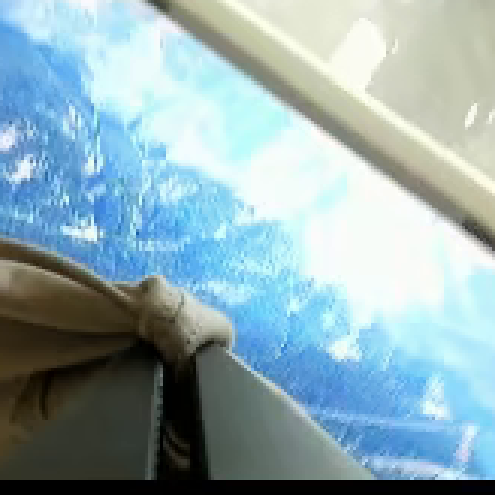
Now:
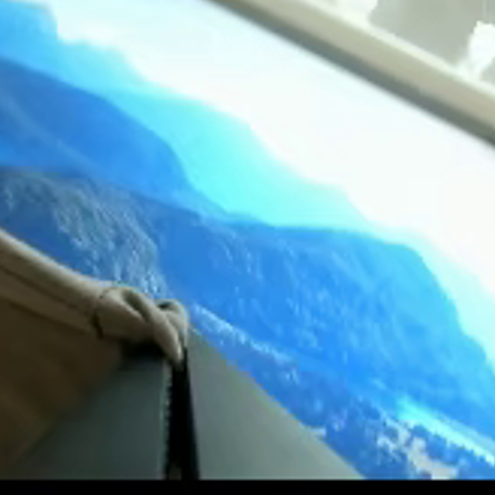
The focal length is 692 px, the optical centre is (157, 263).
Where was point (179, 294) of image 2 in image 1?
hidden
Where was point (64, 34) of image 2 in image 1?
[107, 101]
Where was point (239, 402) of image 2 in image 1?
on the gripper
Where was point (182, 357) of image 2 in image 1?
on the gripper
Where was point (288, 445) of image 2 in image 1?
on the gripper
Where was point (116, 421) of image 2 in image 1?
on the gripper
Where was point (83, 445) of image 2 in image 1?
on the gripper
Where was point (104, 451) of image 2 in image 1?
on the gripper
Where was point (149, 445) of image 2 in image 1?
on the gripper
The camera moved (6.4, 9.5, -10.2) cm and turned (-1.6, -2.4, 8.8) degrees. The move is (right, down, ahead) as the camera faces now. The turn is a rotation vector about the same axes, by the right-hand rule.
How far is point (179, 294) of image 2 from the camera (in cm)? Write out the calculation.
Same point in image 1: hidden, so can't triangulate
Depth by eye ≈ 71.1 cm
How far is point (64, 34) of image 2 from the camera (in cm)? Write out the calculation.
Same point in image 1: (107, 101)
Lens distortion: small
Without the rotation = (107, 101) rotated by (1.6, 2.4, -8.8) degrees = (110, 88)
Parallax in y = 88 − 34 = 54 px
Pixels from centre = 88 − 263 = -175 px
Depth = (focal length × move down − pixels from centre × move ahead) ÷ parallax = (692 × 9.5 − (-175) × (-10.2)) ÷ 54 = (6574 − 1785) ÷ 54 = 4789 ÷ 54 = 88.7 cm
